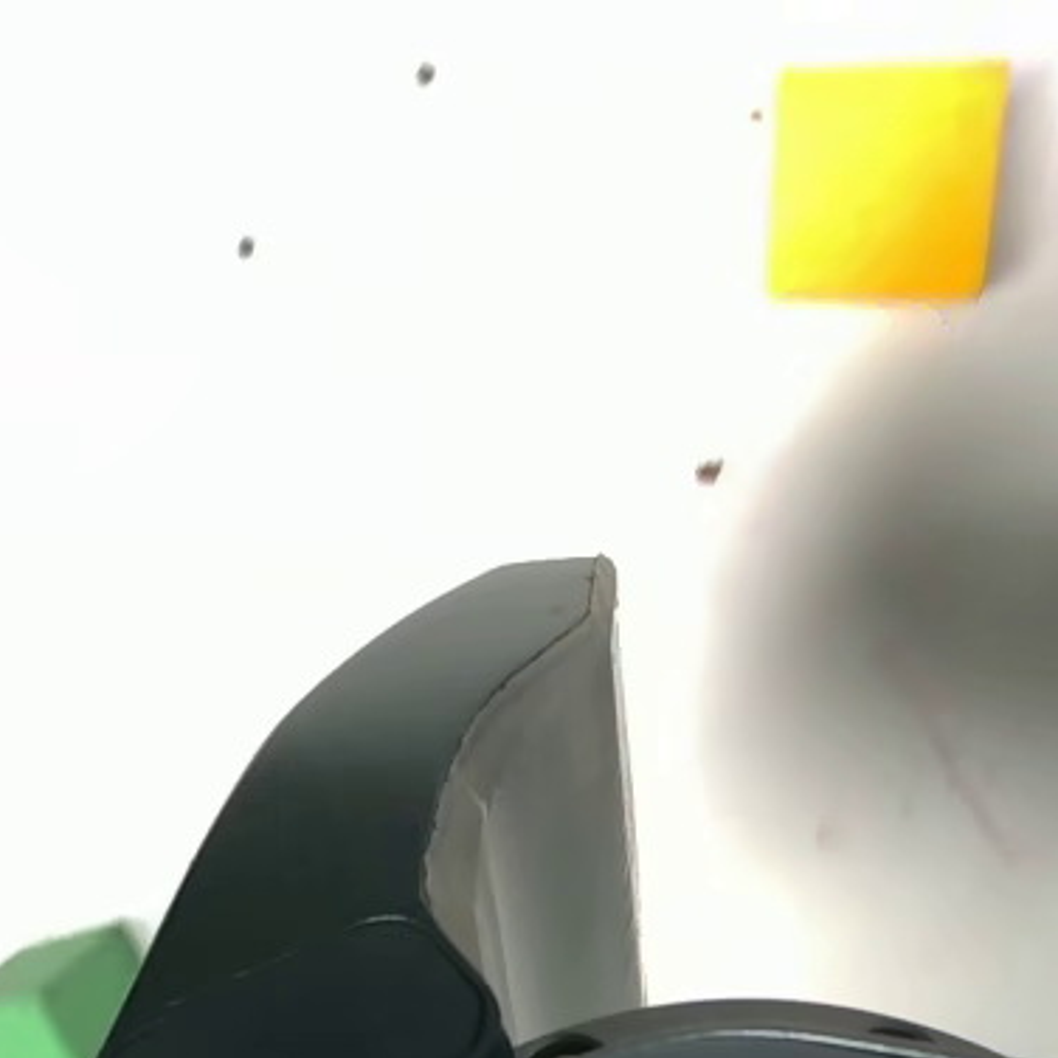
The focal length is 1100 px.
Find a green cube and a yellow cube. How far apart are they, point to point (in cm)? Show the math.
Green cube: at (32, 1025), depth: about 29.5 cm
Yellow cube: at (890, 181), depth: about 19.5 cm
Offset in the image plane: about 27.6 cm
Depth offset = 29.5 - 19.5 = 10.0 cm
Distance = sqrt(offset in the image plane^2 + depth offset^2) = sqrt(27.6^2 + 10.0^2) = 29.4 cm
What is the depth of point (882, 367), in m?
0.242
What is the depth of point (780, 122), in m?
0.197
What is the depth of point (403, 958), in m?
0.073
